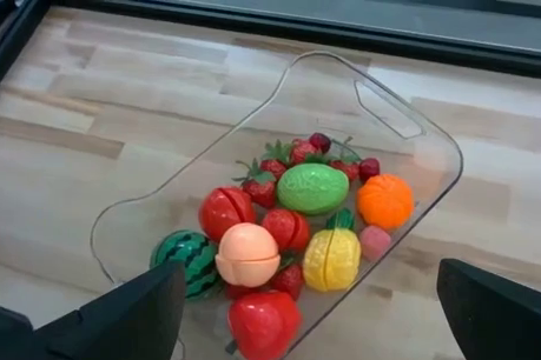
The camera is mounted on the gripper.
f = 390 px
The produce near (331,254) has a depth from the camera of 0.319 metres.
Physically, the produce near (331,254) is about 0.066 metres in length.
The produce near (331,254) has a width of 0.045 metres.
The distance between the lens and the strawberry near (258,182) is 0.359 metres.
